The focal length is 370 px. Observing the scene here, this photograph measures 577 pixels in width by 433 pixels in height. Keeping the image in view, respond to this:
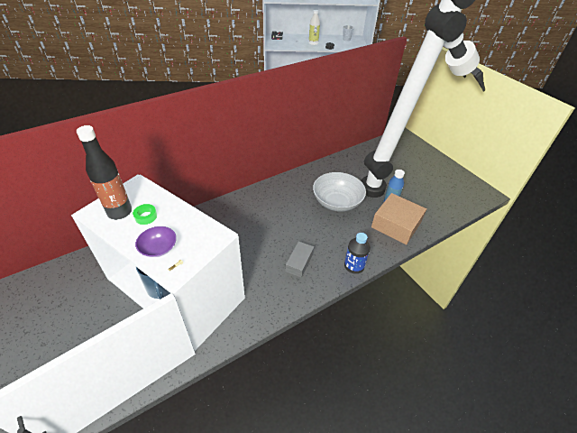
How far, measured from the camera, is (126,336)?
0.72m

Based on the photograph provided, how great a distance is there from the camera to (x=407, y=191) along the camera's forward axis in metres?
1.39

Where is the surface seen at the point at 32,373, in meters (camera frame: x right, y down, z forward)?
(-0.440, 0.270, 0.635)

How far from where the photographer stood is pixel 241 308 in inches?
40.64

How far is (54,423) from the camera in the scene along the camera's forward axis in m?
0.74

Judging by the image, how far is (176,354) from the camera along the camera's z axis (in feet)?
2.89

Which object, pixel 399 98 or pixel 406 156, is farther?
pixel 406 156

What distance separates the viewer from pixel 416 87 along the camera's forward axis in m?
1.10

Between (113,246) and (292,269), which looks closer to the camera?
(113,246)

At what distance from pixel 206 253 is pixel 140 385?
35.0cm

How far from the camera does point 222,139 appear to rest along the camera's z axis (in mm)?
1351

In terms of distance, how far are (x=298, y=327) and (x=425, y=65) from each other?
1.31m

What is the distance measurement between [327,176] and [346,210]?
16.9 centimetres

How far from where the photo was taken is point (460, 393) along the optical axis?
5.406ft

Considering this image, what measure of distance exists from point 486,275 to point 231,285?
1.72 meters

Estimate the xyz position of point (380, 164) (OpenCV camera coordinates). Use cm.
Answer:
(31.4, -17.6, 126.1)

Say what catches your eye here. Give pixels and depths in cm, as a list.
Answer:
- bottle [104, 176]: 79.5 cm
- block [299, 259]: 111.2 cm
- bowl [339, 191]: 137.3 cm

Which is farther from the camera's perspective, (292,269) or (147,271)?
(292,269)
